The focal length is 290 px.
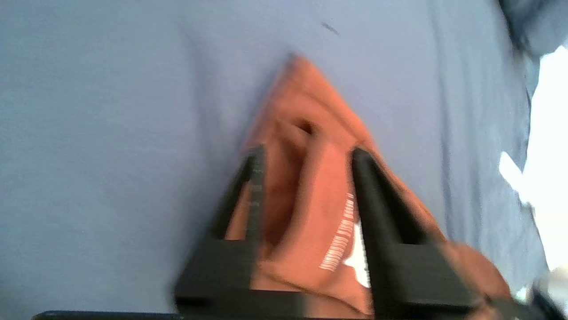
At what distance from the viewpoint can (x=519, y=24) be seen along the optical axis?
59.1cm

